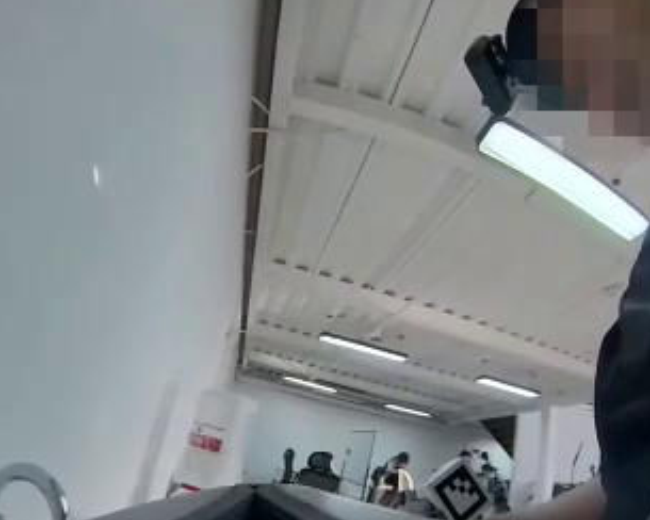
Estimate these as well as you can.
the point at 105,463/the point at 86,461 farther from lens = The point at 105,463
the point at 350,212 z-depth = 2.68 m
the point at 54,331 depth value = 0.43 m
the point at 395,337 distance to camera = 4.56 m
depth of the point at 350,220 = 2.77 m
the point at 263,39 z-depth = 1.50 m
